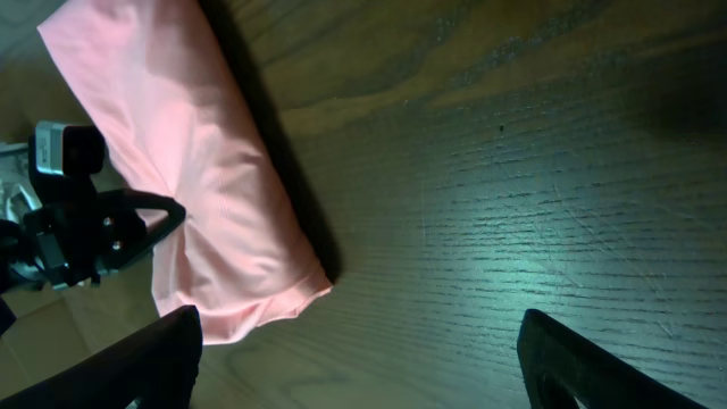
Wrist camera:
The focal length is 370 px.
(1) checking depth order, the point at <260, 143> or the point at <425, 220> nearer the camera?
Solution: point at <425, 220>
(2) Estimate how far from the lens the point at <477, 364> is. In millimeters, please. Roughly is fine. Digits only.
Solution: 197
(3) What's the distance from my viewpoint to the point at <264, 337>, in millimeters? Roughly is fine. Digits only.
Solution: 337
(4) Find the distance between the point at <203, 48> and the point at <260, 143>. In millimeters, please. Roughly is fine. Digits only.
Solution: 69
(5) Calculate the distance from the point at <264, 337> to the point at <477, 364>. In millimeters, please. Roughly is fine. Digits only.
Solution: 210
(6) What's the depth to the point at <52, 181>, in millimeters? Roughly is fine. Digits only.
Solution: 291
